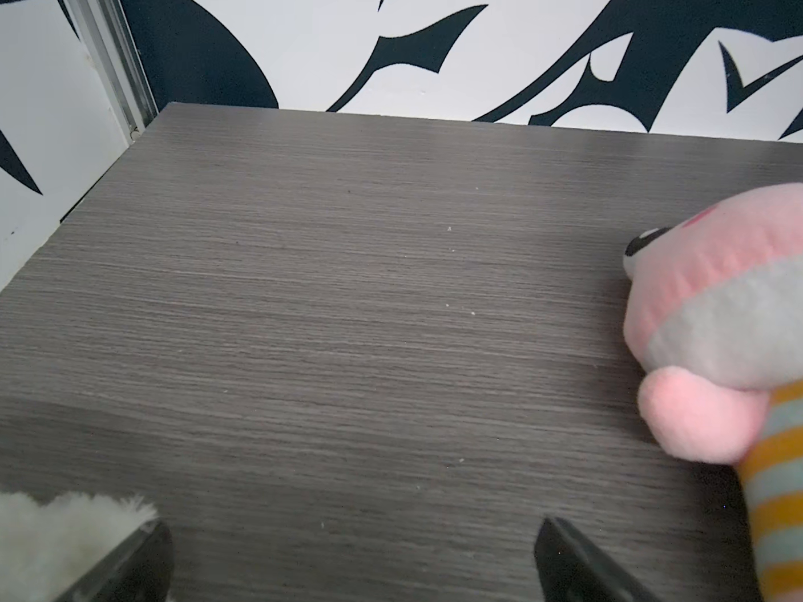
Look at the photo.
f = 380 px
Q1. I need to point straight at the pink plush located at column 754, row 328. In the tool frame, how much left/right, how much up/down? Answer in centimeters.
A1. right by 13.8, up by 2.8

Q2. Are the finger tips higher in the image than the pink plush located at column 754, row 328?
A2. no

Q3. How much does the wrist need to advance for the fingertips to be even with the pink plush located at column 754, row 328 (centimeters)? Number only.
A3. 5.3

